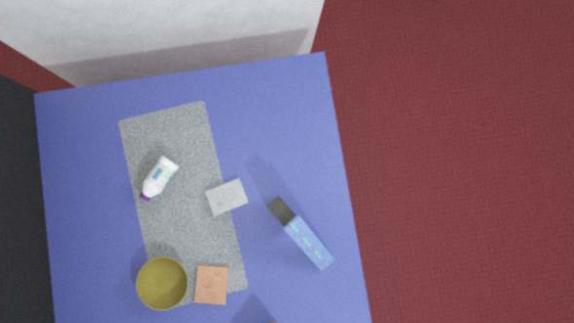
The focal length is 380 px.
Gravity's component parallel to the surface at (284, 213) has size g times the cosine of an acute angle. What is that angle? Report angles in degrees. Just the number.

90

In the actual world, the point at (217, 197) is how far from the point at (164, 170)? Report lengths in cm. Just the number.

16

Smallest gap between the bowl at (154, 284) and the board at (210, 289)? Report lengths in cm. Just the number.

3

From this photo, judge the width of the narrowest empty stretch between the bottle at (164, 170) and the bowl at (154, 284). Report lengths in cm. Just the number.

15

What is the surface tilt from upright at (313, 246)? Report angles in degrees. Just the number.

49

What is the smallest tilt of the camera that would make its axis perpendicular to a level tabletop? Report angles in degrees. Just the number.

7

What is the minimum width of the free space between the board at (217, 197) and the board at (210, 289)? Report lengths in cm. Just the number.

14

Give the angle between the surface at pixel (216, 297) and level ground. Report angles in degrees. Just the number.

1

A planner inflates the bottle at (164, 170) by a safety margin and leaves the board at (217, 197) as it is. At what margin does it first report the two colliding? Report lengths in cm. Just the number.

10

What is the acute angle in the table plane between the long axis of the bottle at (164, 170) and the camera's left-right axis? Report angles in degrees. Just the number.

56

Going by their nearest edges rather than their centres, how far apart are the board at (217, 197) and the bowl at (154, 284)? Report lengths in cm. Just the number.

15

